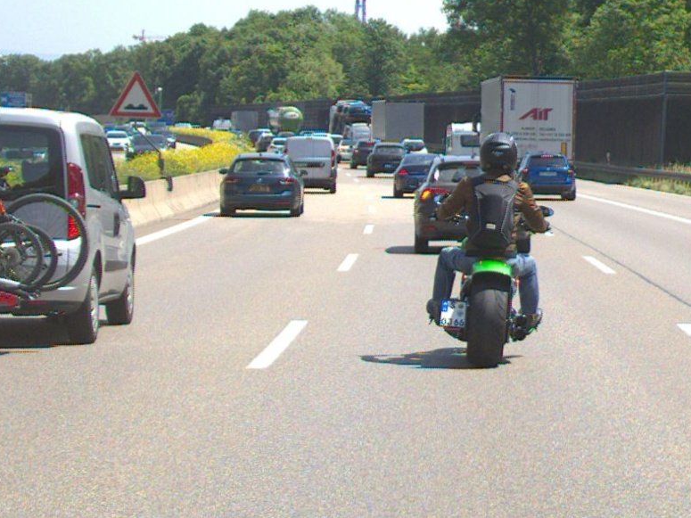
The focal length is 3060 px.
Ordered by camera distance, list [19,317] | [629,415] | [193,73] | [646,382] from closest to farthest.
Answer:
[629,415] < [646,382] < [19,317] < [193,73]

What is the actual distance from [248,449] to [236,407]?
2.50 metres

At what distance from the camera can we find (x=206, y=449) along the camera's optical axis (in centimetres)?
1561

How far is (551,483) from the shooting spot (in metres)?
14.2

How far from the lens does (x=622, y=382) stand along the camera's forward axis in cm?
1994

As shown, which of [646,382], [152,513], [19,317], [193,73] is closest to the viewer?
[152,513]

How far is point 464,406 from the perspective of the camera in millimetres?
18353

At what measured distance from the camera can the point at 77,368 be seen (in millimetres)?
21381

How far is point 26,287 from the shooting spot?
71.4 ft

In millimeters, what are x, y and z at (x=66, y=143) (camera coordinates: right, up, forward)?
(-2047, 839, 22625)

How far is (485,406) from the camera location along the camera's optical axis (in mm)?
18383

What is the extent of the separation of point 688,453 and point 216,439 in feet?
8.24

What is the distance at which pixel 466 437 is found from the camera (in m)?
16.4

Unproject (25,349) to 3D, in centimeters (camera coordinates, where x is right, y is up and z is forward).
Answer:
(-240, -67, 2317)

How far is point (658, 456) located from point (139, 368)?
266 inches

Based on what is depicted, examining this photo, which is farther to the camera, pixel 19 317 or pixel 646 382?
pixel 19 317

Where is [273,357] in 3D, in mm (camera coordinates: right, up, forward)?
(-526, -718, 22470)

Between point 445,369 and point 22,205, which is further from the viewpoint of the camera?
point 22,205

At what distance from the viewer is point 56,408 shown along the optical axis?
18.1 meters

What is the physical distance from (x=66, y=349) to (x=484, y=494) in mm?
9948

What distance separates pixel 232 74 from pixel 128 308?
42.7 metres

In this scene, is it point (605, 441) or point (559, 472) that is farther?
point (605, 441)

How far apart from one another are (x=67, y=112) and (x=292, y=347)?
98.7 inches
